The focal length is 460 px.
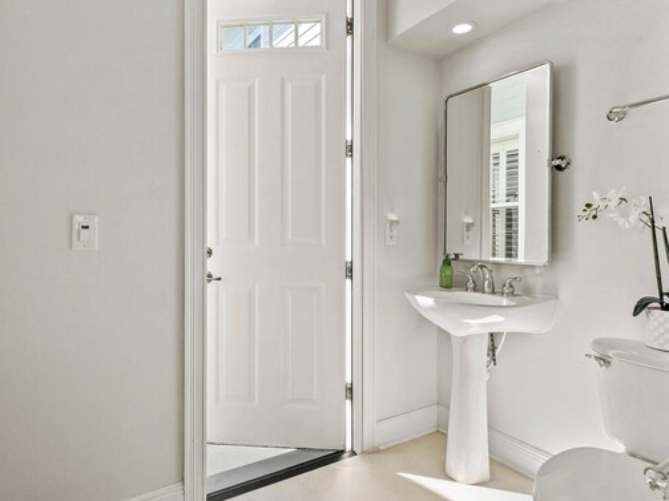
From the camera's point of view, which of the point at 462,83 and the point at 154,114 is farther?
the point at 462,83

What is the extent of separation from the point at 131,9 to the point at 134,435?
1489 millimetres

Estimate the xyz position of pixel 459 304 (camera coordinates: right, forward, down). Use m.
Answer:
(0.50, 1.87, 0.22)

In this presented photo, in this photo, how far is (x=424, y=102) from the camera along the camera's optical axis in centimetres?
242

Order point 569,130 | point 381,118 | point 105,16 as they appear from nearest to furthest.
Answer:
point 105,16, point 569,130, point 381,118

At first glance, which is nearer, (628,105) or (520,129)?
(628,105)

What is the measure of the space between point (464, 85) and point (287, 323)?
150 centimetres

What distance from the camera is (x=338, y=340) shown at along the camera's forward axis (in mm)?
2261

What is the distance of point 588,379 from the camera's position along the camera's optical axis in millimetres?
1865

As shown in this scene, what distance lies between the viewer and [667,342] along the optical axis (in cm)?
152

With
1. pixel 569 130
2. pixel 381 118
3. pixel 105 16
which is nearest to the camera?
pixel 105 16

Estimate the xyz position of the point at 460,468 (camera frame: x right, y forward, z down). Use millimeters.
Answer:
(534, 2006, 928)

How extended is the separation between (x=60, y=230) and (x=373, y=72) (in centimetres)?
154

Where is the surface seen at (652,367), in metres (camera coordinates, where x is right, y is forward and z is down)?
(0.95, 1.44, 0.35)

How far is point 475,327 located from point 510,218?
0.54 metres

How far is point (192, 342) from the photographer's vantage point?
5.56 feet

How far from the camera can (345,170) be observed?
2.21m

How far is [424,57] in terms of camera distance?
2.41 m

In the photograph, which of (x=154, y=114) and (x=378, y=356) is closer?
(x=154, y=114)

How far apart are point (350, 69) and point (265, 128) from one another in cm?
51

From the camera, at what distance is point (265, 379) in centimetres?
225

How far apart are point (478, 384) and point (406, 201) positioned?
93cm

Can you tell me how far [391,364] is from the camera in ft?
7.76
